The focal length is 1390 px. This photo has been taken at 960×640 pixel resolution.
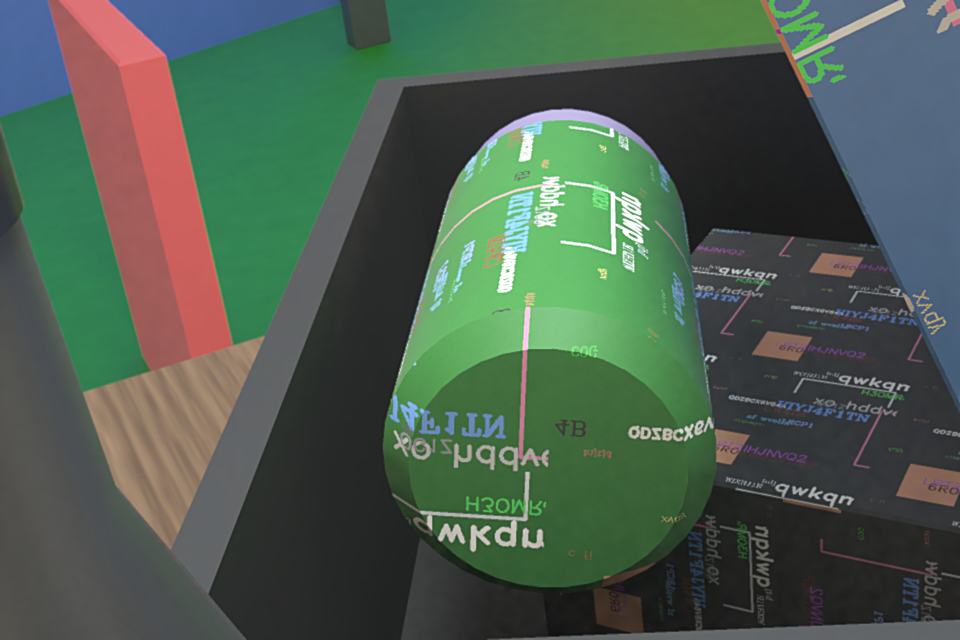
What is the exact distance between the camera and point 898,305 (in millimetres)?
392

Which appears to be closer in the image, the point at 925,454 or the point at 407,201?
the point at 925,454

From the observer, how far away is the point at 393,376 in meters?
0.41

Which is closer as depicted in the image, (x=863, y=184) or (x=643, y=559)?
(x=863, y=184)

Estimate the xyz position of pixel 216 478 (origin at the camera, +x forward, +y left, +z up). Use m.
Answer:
(0.267, 0.051, -0.030)

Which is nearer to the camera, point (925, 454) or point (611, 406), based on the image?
point (611, 406)

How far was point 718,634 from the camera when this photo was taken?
21.1 centimetres

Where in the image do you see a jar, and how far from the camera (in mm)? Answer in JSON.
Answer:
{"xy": [555, 365], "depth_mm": 266}

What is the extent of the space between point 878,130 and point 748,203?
0.26 meters

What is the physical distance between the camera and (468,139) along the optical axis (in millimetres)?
475

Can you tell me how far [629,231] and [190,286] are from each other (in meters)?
1.38

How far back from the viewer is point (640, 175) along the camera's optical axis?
352 mm

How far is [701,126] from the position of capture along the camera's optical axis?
0.47 metres

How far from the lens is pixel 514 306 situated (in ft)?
0.89

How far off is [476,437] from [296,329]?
6.3cm

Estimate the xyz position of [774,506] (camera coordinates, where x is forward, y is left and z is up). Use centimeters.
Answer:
(32.2, -6.8, -4.3)

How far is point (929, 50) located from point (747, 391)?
0.522ft

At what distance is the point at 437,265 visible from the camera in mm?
323
